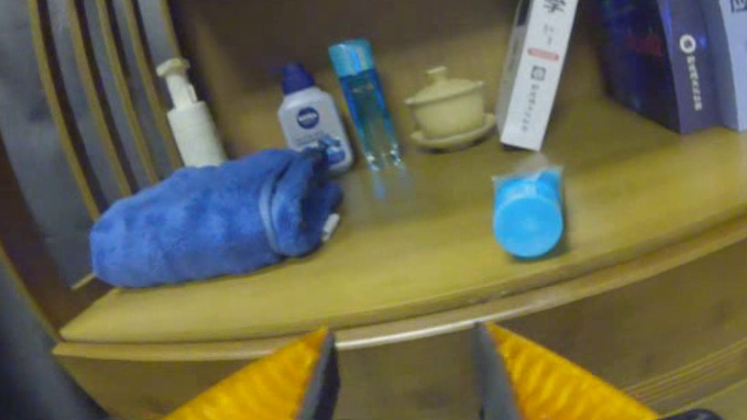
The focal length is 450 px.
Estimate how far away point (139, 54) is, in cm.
39.9
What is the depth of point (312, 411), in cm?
9.2
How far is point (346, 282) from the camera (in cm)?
21.7
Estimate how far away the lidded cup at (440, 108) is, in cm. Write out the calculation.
Physical span ≈ 7.1 cm
Opposite edges: (410, 113), (485, 102)
Span in pixels = √((485 − 410)² + (113 − 102)²) = 76 px
Distance = focal length × physical span ÷ span in pixels = 450 × 7.1 ÷ 76 = 42.0 cm
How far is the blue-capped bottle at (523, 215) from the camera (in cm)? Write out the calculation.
Physical span ≈ 3.2 cm
Opposite edges: (492, 219), (565, 211)
Span in pixels = √((565 − 492)² + (219 − 211)²) = 73 px
Distance = focal length × physical span ÷ span in pixels = 450 × 3.2 ÷ 73 = 19.7 cm
